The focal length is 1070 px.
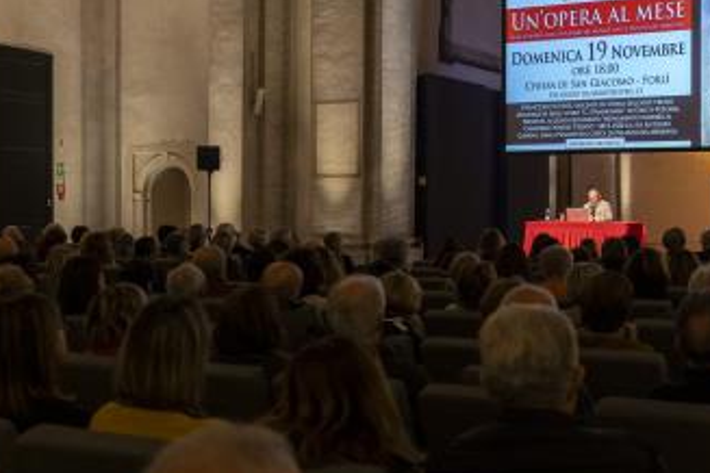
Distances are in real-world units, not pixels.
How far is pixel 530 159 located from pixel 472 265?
10967mm

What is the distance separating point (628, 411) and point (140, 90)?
14.9 metres

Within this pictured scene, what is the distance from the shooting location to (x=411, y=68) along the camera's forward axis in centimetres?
1360

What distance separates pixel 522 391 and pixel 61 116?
15.1 metres

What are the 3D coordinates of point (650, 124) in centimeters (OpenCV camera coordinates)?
(320, -121, 1137)

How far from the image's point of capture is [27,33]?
617 inches

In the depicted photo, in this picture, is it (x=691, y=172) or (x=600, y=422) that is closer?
(x=600, y=422)

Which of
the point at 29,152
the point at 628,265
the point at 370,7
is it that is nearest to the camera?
the point at 628,265

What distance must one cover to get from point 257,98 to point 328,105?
1073 millimetres

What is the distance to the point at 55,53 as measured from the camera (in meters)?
16.2

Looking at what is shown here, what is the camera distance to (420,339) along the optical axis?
14.0ft

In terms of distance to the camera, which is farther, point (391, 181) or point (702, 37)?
point (391, 181)

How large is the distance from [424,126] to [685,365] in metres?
10.9

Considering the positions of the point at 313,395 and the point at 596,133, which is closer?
the point at 313,395

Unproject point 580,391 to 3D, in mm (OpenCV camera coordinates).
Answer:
(625, 430, 2955)

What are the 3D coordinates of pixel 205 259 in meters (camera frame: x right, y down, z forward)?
(-0.80, 0.12, 5.87)

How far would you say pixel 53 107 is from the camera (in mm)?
16156

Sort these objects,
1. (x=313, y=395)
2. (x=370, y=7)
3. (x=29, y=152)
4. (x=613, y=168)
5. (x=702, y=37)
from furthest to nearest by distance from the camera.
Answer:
(x=613, y=168) → (x=29, y=152) → (x=370, y=7) → (x=702, y=37) → (x=313, y=395)

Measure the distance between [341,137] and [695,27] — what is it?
454 cm

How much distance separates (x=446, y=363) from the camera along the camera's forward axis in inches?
152

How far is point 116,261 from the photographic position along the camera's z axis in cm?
693

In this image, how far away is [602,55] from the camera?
38.0 ft

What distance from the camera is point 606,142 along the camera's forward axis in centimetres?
1170
